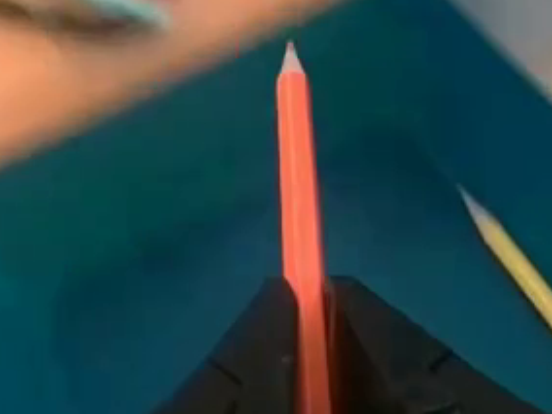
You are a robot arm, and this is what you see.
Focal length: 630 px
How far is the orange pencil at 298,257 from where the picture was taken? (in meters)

The depth is 0.108 m.

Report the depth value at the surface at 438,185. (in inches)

About 9.7 in.

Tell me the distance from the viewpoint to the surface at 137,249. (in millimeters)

Looks like 250 mm.

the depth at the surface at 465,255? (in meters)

About 0.231 m.

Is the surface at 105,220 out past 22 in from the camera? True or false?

false

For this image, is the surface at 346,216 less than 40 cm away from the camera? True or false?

true

